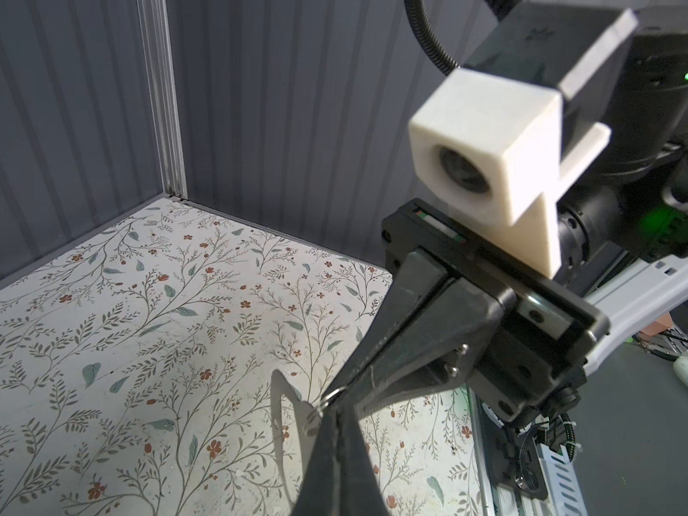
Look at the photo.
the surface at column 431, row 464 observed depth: 36.4 cm
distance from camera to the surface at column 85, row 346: 37.5 cm
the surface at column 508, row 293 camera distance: 11.9 cm
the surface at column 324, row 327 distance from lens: 49.0 cm
